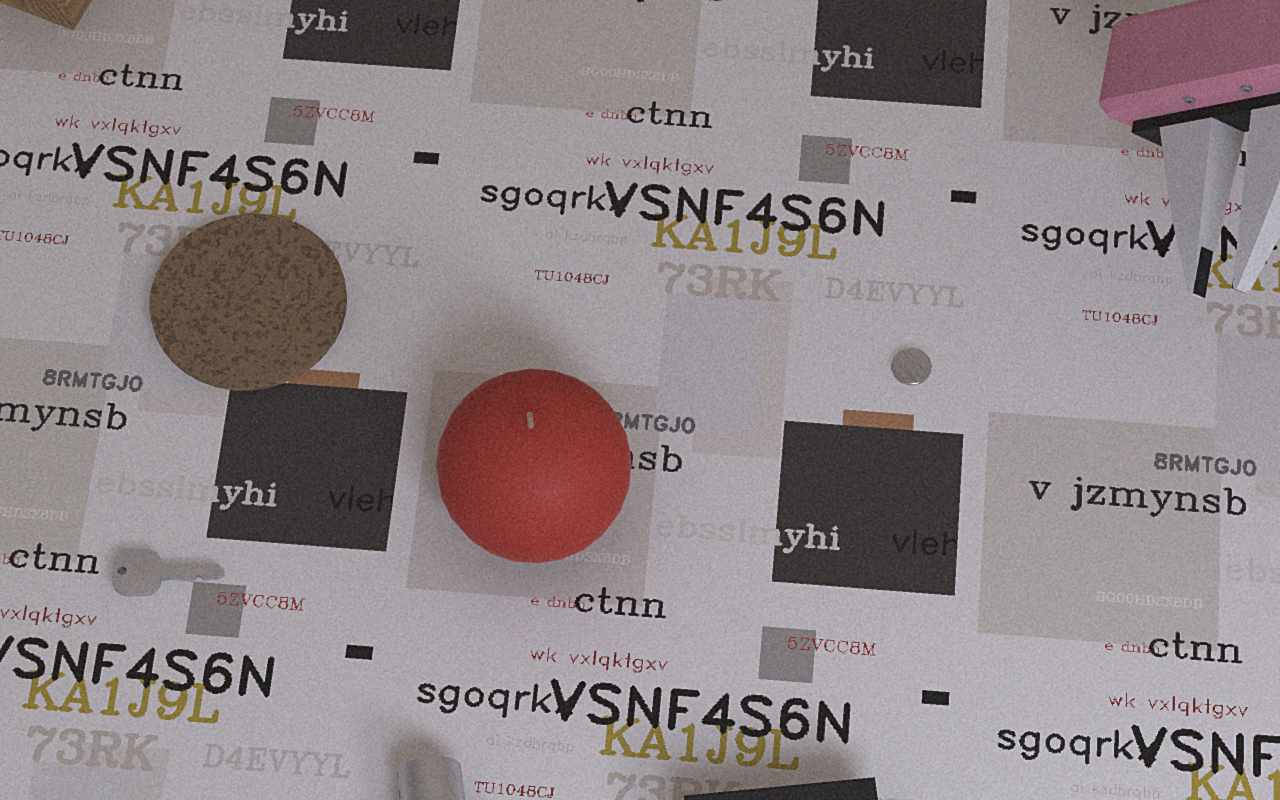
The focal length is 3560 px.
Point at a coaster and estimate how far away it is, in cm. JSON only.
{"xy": [248, 302], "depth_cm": 159.9}
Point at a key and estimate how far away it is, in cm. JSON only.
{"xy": [154, 571], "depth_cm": 154.0}
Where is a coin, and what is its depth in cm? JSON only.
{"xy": [911, 366], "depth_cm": 158.3}
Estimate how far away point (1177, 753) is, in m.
1.501
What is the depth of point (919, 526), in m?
1.550
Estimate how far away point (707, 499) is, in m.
1.557
